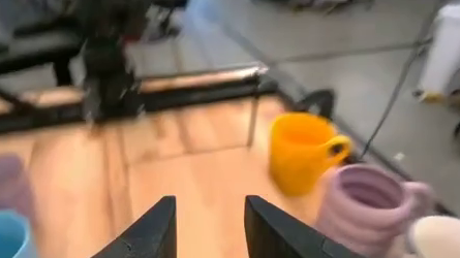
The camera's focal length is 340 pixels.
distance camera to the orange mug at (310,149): 44.9 cm
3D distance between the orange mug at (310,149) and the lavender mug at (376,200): 10.1 cm
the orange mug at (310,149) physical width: 11.3 cm
